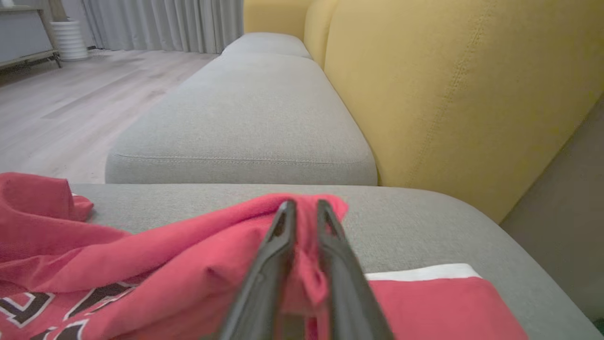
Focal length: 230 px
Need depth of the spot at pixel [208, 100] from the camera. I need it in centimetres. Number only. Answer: 57
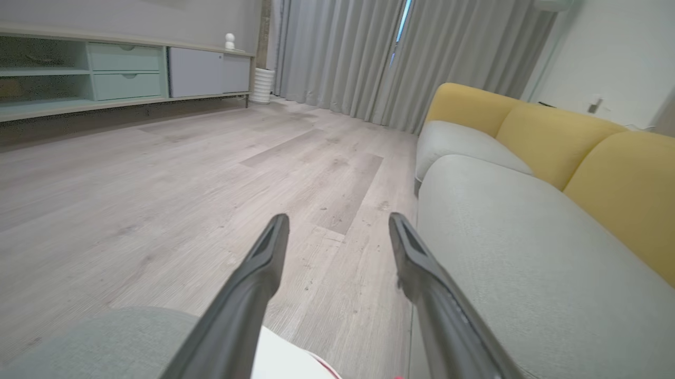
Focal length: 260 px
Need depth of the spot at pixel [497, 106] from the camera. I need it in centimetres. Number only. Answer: 212
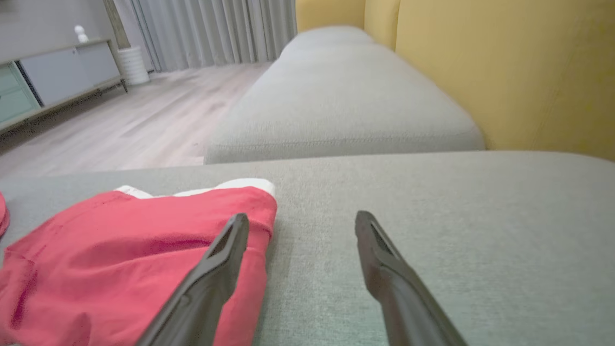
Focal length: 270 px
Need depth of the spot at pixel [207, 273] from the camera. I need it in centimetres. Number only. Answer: 7
